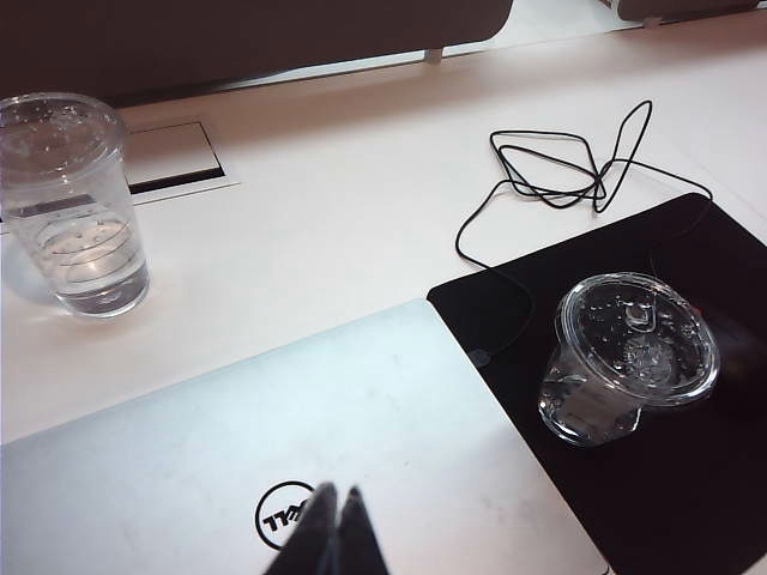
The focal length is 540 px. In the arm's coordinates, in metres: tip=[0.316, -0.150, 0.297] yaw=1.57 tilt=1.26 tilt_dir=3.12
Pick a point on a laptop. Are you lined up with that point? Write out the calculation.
Laptop: pixel (189, 478)
Spot straight below the gripper: below the image
Offset right in the image ≈ -0.099 m
Offset up in the image ≈ 0.107 m
Image right, in the arm's axes = (cos(yaw), sin(yaw)) = (cos(1.57), sin(1.57)) = (0.001, 1.000)
Image up, in the arm's axes = (-sin(yaw), cos(yaw)) = (-1.000, 0.001)
Move = offset right × image right + offset up × image up = -0.099 × (0.001, 1.000) + 0.107 × (-1.000, 0.001) = (-0.107, -0.099) m
New position = tip + move = (0.316, -0.150) + (-0.107, -0.099) = (0.209, -0.249) m
Distance to move = √((-0.107)² + (-0.099)²) = 0.146 m
Lined up (within 0.02 m)? 0.146 ≥ 0.02, so no
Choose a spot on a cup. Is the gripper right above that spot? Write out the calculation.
Cup: pixel (65, 197)
Spot straight below the gripper: below the image
Offset right in the image ≈ -0.180 m
Offset up in the image ≈ 0.221 m
Image right, in the arm's axes = (cos(yaw), sin(yaw)) = (cos(1.57), sin(1.57)) = (0.001, 1.000)
Image up, in the arm's axes = (-sin(yaw), cos(yaw)) = (-1.000, 0.001)
Move = offset right × image right + offset up × image up = -0.180 × (0.001, 1.000) + 0.221 × (-1.000, 0.001) = (-0.221, -0.180) m
New position = tip + move = (0.316, -0.150) + (-0.221, -0.180) = (0.095, -0.330) m
Distance to move = √((-0.221)² + (-0.180)²) = 0.285 m
Lined up (within 0.02 m)? 0.285 ≥ 0.02, so no
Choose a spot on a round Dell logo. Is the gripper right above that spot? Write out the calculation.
Round Dell logo: pixel (281, 506)
Spot straight below the gripper: below the image
Offset right in the image ≈ -0.042 m
Offset up in the image ≈ 0.093 m
Image right, in the arm's axes = (cos(yaw), sin(yaw)) = (cos(1.57), sin(1.57)) = (0.001, 1.000)
Image up, in the arm's axes = (-sin(yaw), cos(yaw)) = (-1.000, 0.001)
Move = offset right × image right + offset up × image up = -0.042 × (0.001, 1.000) + 0.093 × (-1.000, 0.001) = (-0.093, -0.042) m
New position = tip + move = (0.316, -0.150) + (-0.093, -0.042) = (0.223, -0.192) m
Distance to move = √((-0.093)² + (-0.042)²) = 0.102 m
Lined up (within 0.02 m)? 0.102 ≥ 0.02, so no
